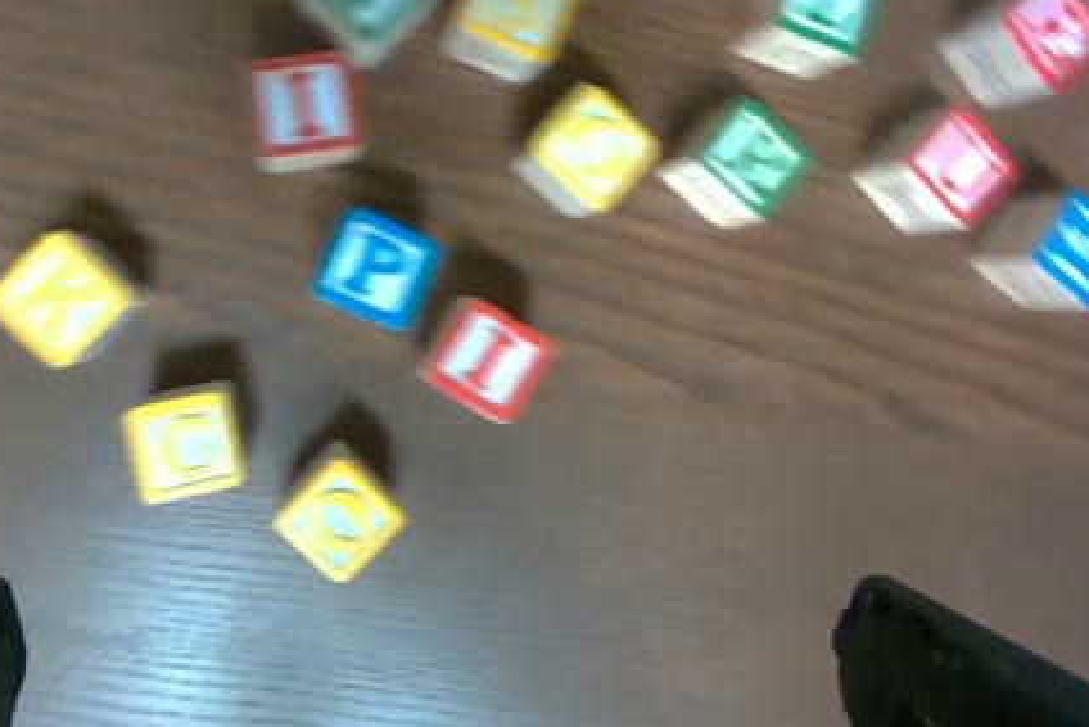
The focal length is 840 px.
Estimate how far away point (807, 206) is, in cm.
30.7
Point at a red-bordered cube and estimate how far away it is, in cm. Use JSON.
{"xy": [494, 353], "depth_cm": 26.4}
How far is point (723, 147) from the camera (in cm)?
27.2
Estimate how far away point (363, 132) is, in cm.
28.4
